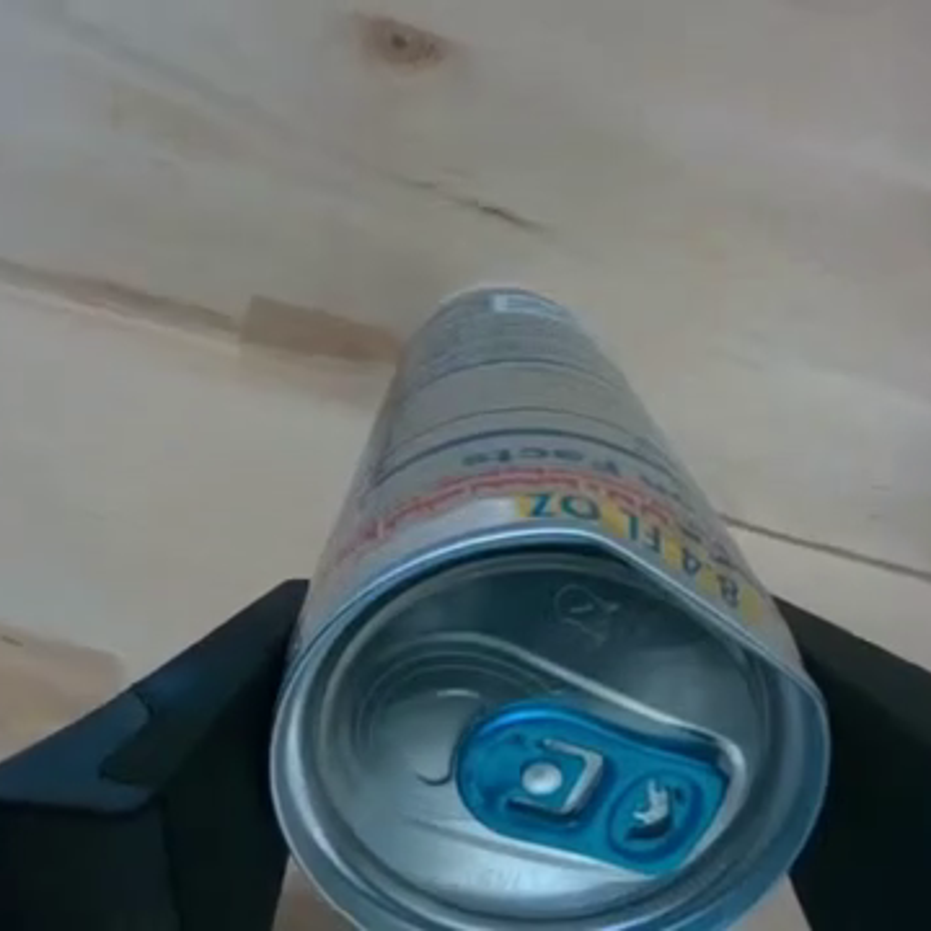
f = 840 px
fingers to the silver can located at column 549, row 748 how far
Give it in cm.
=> Distance is 3.6 centimeters.
